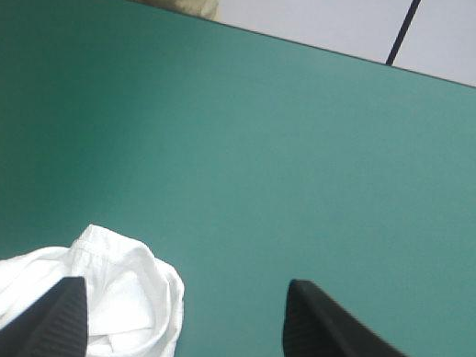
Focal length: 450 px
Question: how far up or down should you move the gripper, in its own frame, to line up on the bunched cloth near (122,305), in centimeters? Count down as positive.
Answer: 10.3

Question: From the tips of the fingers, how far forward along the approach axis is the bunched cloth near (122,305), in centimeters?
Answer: 15.1

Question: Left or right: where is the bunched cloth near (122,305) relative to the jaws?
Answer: left

